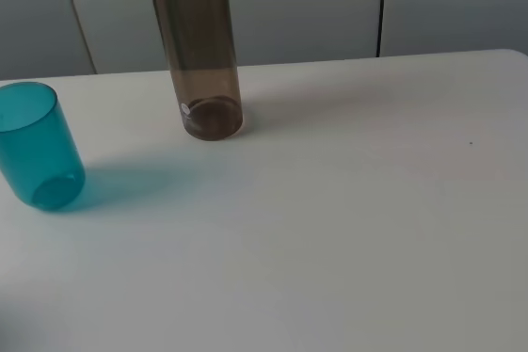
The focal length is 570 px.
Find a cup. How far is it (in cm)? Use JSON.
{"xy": [27, 138], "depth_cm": 41.2}
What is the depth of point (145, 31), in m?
0.67
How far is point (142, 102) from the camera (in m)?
0.57
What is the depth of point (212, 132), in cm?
50.8
